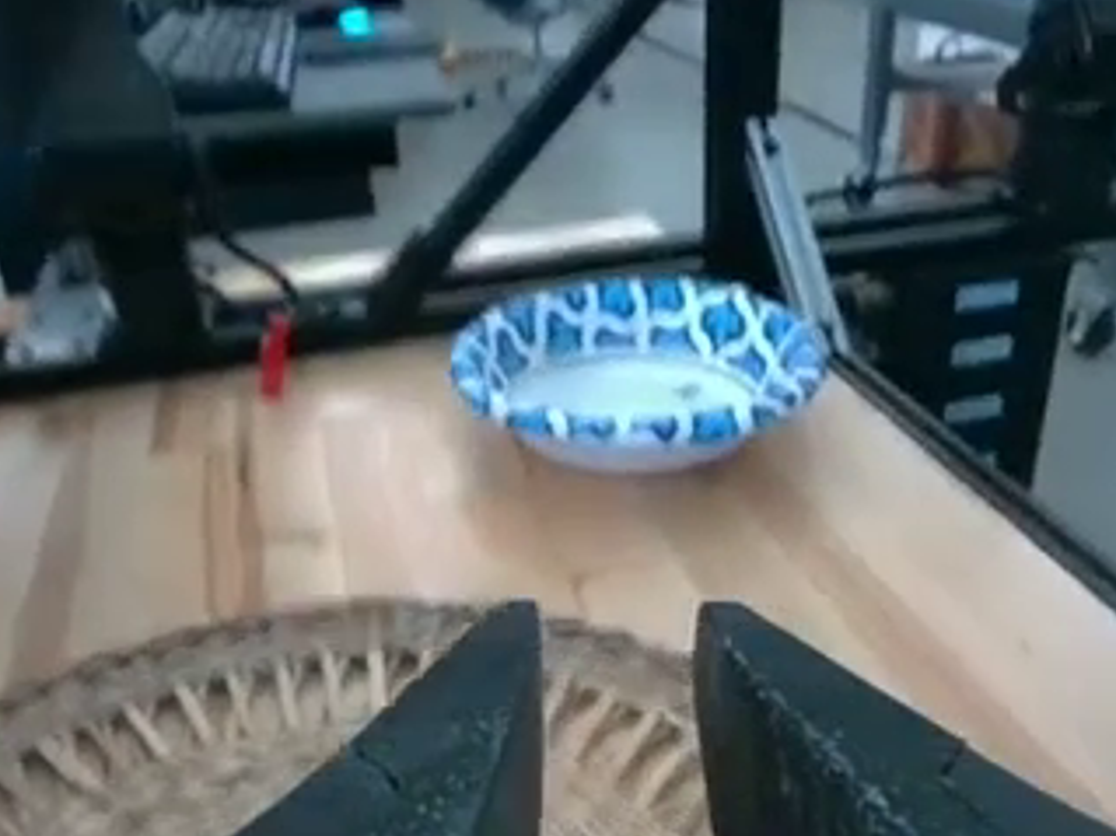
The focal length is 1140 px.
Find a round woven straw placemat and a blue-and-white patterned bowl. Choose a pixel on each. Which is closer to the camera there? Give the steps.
Round woven straw placemat: pixel (99, 774), depth: about 36.7 cm
Blue-and-white patterned bowl: pixel (634, 372), depth: about 61.8 cm
Compare the depths: 36.7 < 61.8
Closer to the camera: round woven straw placemat
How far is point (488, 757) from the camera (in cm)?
7.3
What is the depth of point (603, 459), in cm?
50.8
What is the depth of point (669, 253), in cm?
75.3
